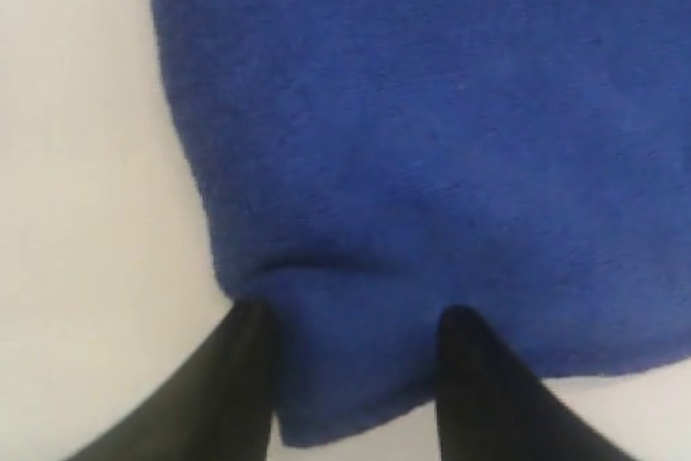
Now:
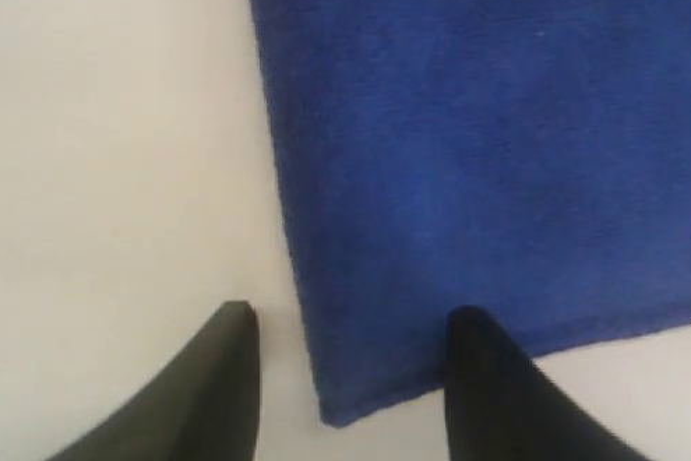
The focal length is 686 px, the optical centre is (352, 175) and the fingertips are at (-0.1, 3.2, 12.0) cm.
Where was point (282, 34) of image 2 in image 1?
[195, 102]
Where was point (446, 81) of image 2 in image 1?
[372, 136]
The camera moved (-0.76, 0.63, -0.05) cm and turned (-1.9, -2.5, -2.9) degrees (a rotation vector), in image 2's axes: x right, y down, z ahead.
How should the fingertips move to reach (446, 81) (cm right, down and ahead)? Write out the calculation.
Same point in image 1: (372, 136)
Lens distortion: small
With the camera's turn undone = (372, 136) rotated by (1.9, 2.5, 2.9) degrees = (405, 115)
Shift in x = 405 - 446 = -41 px
Pixels from centre = 405 - 352 = 53 px
Depth = (focal length × move right - pixels from centre × move ahead) / shift = (686 × (-0.76) - 53 × (-0.05)) / (-41) = (-521.36 - (-2.65)) / (-41) = -518.71 / (-41) = 12.7 cm
Right of the camera = (x - centre x) × depth / focal length = (446 - 352) × 12.7 / 686 = 1.7 cm
Down from the camera = (y - centre y) × depth / focal length = (81 - 175) × 12.7 / 686 = -1.7 cm
From the fingertips = (right, down, depth) - fingertips = (1.7, -1.7, 12.7) - (-0.1, 3.2, 12.0) = (1.8, -4.9, 0.7) cm
Between the fingers? no
